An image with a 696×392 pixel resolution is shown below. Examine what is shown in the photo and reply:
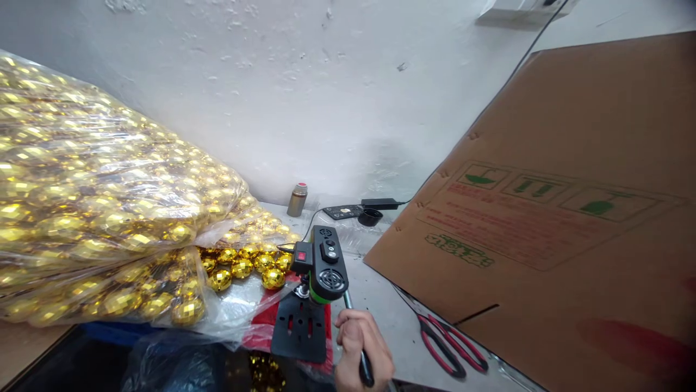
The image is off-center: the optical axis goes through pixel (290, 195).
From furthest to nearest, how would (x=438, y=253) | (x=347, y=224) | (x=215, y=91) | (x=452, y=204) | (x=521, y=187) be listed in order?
(x=215, y=91)
(x=347, y=224)
(x=438, y=253)
(x=452, y=204)
(x=521, y=187)

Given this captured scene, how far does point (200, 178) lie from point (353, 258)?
572 millimetres

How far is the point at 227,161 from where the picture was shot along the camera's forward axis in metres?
0.80

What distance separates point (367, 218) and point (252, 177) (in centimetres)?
55.8

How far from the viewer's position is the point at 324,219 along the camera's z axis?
55.4cm

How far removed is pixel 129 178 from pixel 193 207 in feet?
0.53

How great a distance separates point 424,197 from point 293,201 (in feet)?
1.42

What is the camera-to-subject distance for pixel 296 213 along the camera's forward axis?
74.5 cm

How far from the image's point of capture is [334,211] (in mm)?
579

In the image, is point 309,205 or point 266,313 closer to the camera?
point 266,313

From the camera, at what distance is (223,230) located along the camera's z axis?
1.287ft

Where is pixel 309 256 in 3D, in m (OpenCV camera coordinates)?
(0.031, 0.132, 0.278)

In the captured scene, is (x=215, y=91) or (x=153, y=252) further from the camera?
(x=215, y=91)

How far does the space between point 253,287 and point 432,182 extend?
0.53m

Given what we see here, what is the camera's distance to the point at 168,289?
323mm

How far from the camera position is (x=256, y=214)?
1.951 ft

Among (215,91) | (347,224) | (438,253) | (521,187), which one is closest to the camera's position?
(521,187)

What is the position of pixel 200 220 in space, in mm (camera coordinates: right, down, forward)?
(-181, 66, 343)

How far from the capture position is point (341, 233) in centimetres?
54.9

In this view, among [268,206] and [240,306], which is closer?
[240,306]

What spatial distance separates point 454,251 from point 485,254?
45 millimetres

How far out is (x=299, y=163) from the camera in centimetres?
73.4

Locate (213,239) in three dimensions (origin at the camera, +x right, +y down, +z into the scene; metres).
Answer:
(-0.164, 0.123, 0.365)
